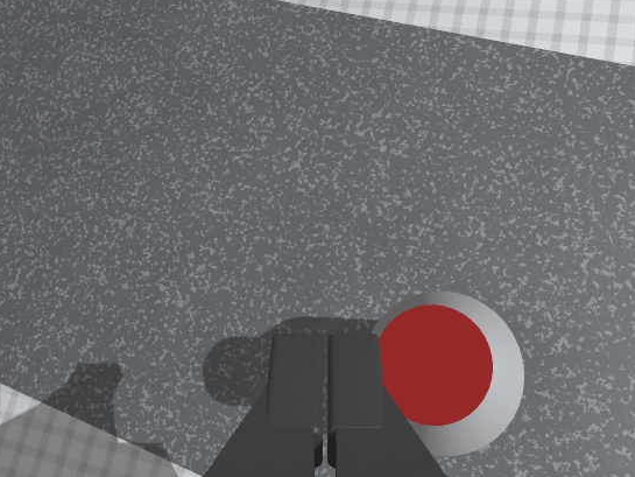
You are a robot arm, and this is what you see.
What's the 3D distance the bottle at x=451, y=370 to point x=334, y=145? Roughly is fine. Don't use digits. nineteen centimetres
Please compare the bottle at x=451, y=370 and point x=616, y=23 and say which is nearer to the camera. the bottle at x=451, y=370
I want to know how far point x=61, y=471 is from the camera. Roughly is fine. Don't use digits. thirty-one centimetres
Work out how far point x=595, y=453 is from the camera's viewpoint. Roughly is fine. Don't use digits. twenty-five centimetres
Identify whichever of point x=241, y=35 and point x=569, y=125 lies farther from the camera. point x=241, y=35
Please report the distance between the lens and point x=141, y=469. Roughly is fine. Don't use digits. thirty centimetres
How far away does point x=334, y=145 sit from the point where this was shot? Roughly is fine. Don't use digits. thirty-two centimetres
